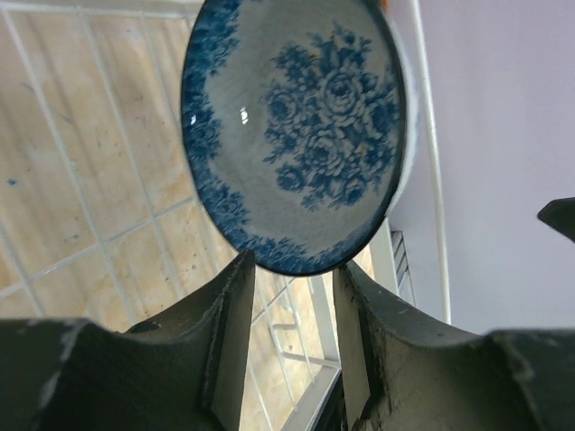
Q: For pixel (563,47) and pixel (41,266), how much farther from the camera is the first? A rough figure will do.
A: 23 cm.
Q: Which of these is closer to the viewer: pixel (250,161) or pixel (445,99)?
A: Pixel (250,161).
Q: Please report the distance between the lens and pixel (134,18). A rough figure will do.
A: 20 cm.
